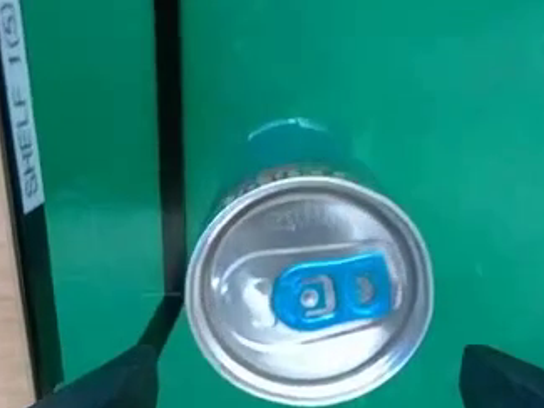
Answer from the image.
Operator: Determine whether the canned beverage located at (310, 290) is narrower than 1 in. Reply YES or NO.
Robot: NO
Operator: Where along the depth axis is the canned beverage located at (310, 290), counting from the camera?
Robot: That's 4.7 in.
